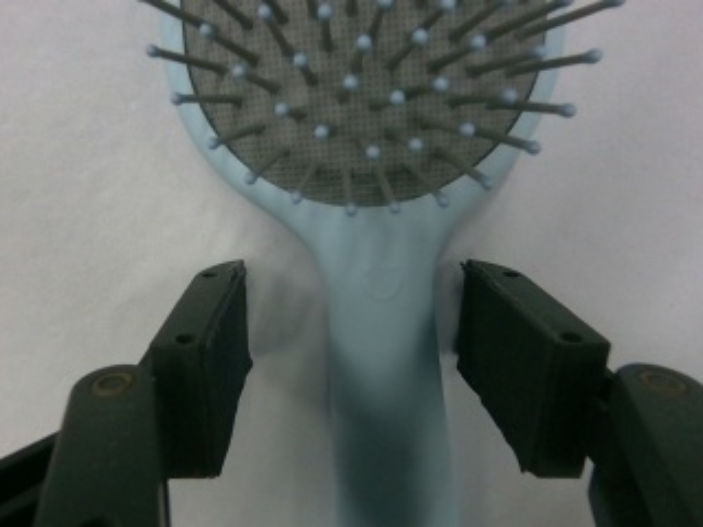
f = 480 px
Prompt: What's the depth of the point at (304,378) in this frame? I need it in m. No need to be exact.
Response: 0.12

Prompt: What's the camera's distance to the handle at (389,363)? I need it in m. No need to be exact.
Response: 0.09

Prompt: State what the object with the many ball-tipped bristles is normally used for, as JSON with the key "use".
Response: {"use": "brushing and detangling hair"}

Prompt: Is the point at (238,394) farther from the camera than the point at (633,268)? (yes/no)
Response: no

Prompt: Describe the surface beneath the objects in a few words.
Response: A plain, whitish surface

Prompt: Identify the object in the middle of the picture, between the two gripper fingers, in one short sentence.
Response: It is a light blue hairbrush.

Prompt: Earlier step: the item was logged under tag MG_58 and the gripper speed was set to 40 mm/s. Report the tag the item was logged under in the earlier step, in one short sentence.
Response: The item was logged under tag MG_58.

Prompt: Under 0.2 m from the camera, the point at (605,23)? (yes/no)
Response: yes

